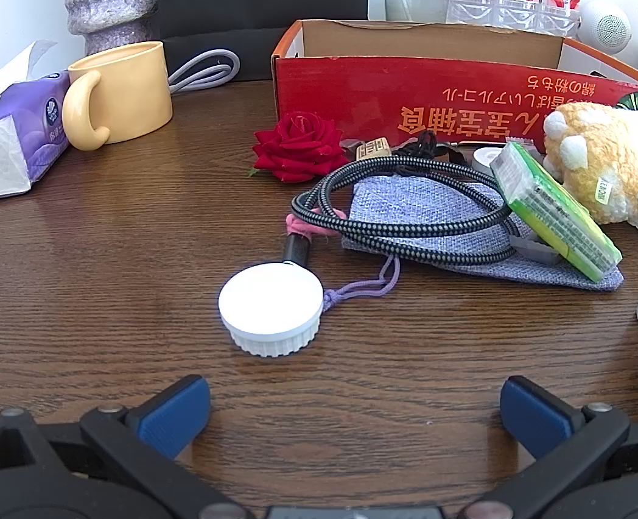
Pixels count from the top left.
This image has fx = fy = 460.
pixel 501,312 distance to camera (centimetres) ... 18.7
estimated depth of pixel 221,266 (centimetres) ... 22.4
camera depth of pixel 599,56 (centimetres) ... 38.7
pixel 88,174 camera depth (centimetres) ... 33.2
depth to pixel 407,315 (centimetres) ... 19.0
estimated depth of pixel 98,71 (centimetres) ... 33.6
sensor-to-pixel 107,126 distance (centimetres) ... 36.8
